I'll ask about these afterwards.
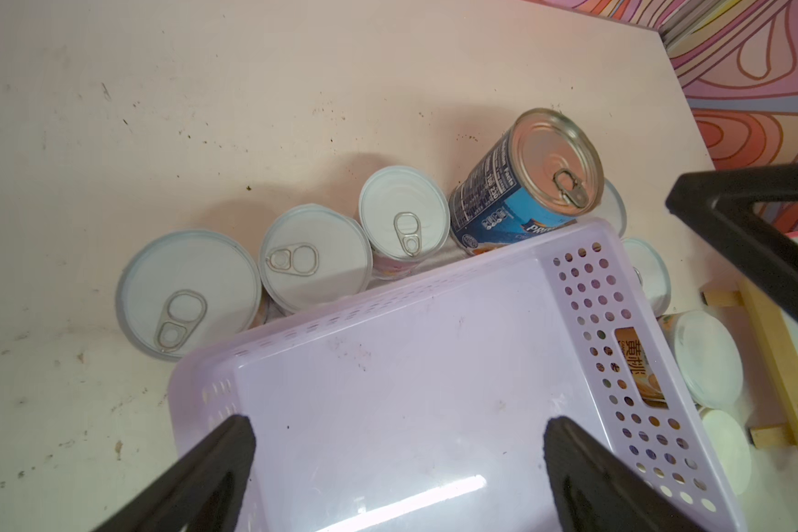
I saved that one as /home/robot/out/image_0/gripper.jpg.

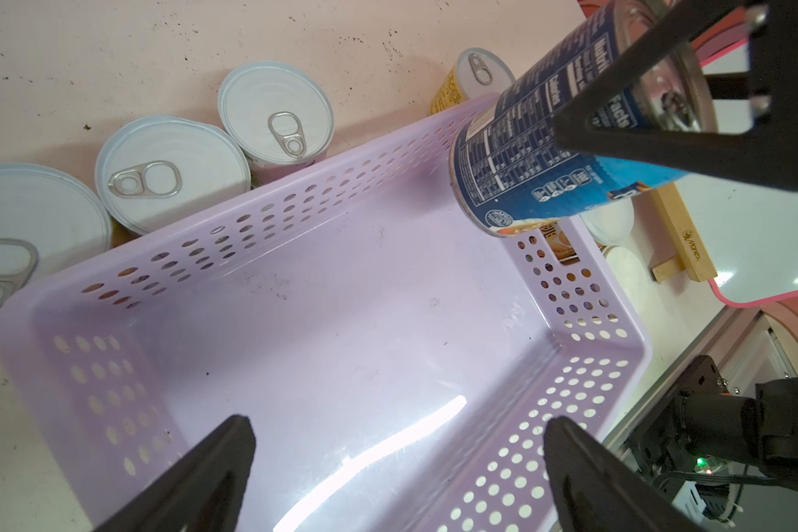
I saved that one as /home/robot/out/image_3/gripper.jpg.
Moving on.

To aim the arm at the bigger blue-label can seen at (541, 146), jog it seven centimetres right and six centimetres up.
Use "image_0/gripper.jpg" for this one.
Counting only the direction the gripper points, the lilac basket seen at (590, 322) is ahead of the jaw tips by eighteen centimetres.
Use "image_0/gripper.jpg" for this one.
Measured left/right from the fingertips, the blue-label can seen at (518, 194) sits nine centimetres right.
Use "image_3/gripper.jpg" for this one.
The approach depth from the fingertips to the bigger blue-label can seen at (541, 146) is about ten centimetres.
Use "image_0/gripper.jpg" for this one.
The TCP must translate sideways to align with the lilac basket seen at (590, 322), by nineteen centimetres right.
